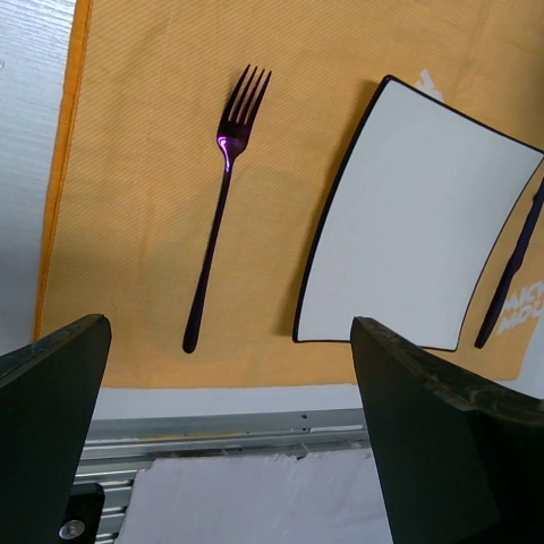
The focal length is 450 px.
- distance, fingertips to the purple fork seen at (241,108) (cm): 19.7
